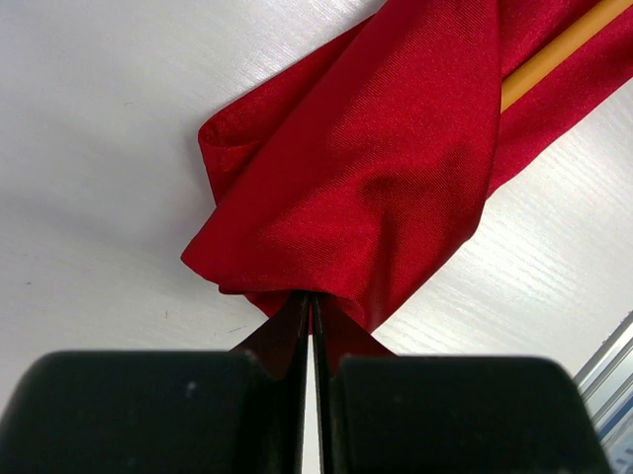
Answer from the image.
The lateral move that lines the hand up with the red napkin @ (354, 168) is 15 mm to the right.
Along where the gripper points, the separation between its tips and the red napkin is 12 mm.
